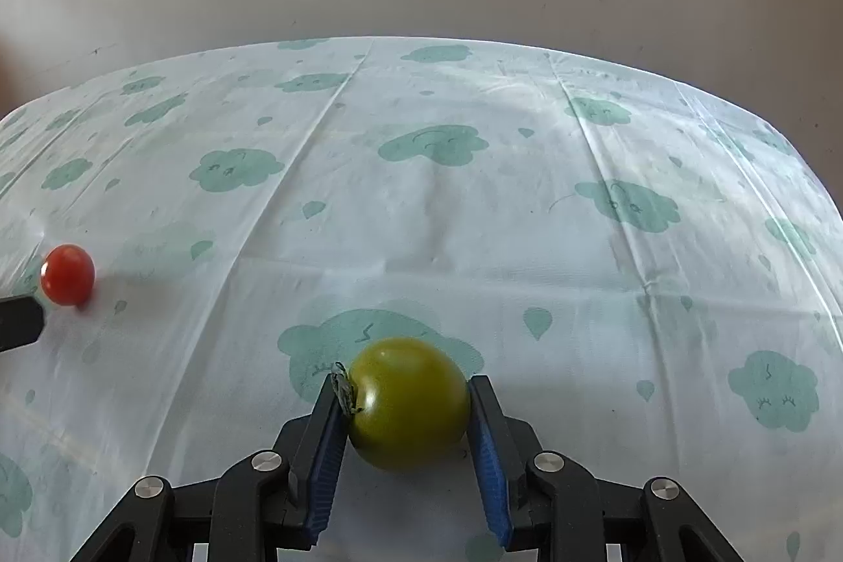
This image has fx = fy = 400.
in the image, relative to the small red tomato at (66,274), is the green tomato at (412,394) left or right?
right
Is the green tomato at (412,394) narrow enough for the fingers, given they open to 1.7cm?
no
